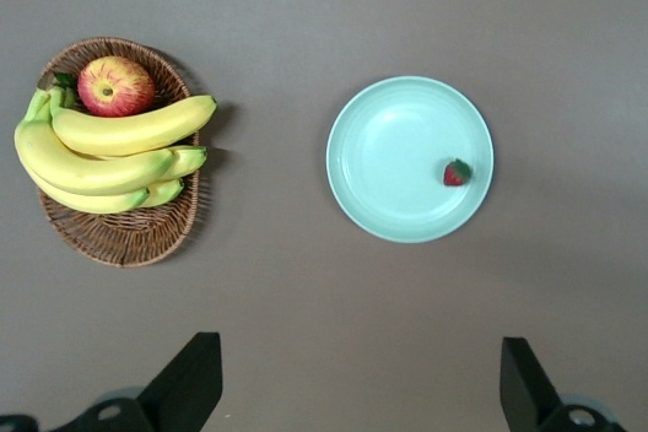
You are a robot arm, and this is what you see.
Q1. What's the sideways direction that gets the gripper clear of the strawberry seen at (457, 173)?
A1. left

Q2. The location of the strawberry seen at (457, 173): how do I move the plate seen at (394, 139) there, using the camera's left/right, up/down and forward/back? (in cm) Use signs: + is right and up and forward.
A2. 7.4, -4.2, -1.6

